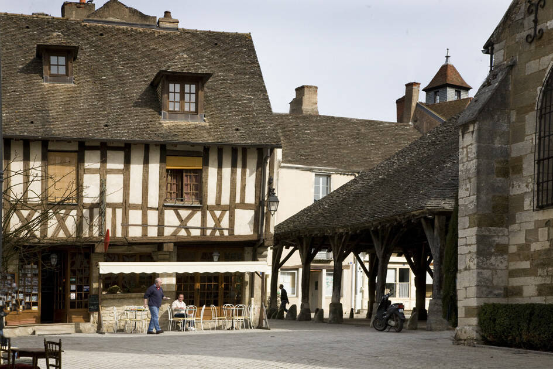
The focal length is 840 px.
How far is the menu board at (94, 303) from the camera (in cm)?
1826.6
